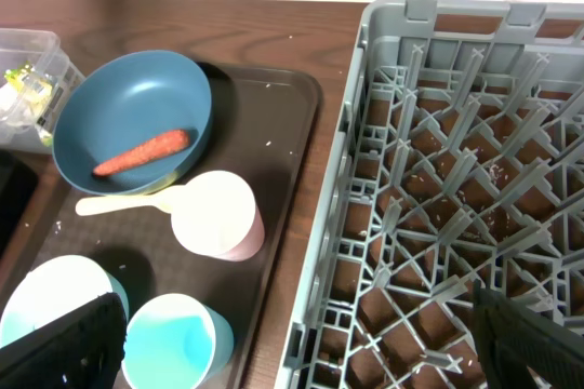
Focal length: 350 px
In the real world, how wide is the dark blue plate, in cm?
Answer: 18.5 centimeters
Which is further into the scene, the dark blue plate or the grey rack?
Answer: The dark blue plate
